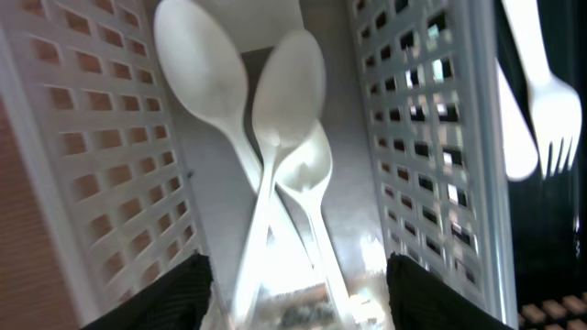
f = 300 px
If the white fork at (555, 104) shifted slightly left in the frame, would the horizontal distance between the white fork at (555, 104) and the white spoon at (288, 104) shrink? yes
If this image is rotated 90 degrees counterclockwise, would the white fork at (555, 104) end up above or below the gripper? above
